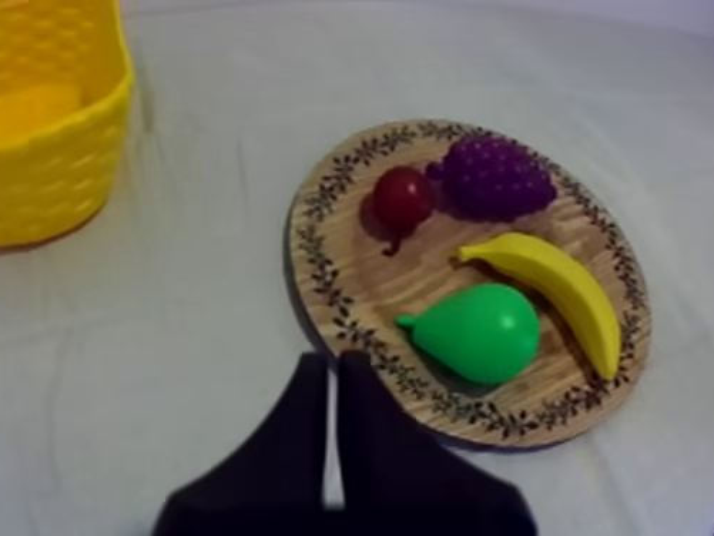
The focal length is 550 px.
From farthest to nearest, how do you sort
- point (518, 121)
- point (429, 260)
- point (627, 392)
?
point (518, 121) > point (429, 260) > point (627, 392)

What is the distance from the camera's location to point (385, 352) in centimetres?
38.5

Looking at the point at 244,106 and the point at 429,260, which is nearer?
the point at 429,260

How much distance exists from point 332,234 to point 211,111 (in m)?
0.197

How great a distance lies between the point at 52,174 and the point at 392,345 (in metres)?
0.267

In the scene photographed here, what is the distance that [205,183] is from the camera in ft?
1.524

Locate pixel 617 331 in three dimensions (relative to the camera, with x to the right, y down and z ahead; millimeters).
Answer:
(208, 50, 402)

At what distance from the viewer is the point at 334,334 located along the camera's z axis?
384 millimetres

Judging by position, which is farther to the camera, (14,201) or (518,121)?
(518,121)

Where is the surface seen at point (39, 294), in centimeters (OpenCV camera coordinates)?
(-23.8, 2.0, 36.4)

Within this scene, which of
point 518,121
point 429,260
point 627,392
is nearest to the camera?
point 627,392

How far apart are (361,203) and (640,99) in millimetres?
519

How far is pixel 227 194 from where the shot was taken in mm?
461

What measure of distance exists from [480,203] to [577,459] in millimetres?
232

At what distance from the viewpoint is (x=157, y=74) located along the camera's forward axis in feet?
1.812

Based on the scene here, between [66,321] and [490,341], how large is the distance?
0.298 meters

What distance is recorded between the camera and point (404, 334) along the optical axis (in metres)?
0.401

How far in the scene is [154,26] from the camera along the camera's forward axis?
0.614 metres

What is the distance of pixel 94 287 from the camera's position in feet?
1.245

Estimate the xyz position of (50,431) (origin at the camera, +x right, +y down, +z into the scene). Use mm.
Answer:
(-198, 107, 307)

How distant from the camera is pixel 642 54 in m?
0.826

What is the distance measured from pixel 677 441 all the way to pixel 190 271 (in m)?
0.412

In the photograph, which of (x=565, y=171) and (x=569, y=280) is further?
(x=565, y=171)
